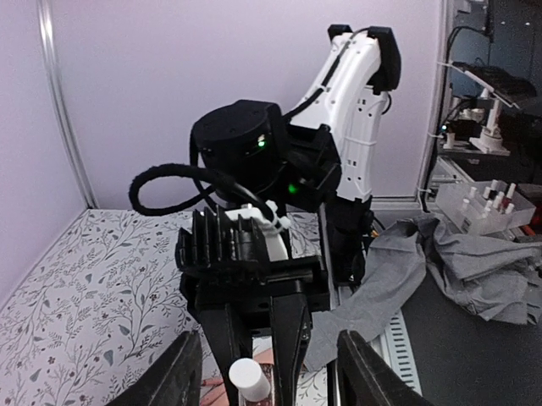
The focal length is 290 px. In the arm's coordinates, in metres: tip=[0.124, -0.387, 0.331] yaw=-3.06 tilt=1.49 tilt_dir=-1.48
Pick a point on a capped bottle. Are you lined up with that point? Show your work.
Capped bottle: at (247, 379)
Going straight down, the gripper lands: below the image
Gap right in the image ~ -0.012 m
Gap up in the image ~ 0.004 m
Image right, in the arm's axes = (cos(yaw), sin(yaw)) = (cos(-3.06), sin(-3.06)) = (-0.997, -0.082)
Image up, in the arm's axes = (-sin(yaw), cos(yaw)) = (0.082, -0.997)
Move = gap right * image right + gap up * image up = -0.012 * (-0.997, -0.082) + 0.004 * (0.082, -0.997) = (0.012, -0.003) m
New position = tip + move = (0.124, -0.387) + (0.012, -0.003) = (0.136, -0.390) m
Distance to move = sqrt(0.012**2 + (-0.003)**2) = 0.012 m
Lined up (within 0.02 m)? 0.012 < 0.02, so yes
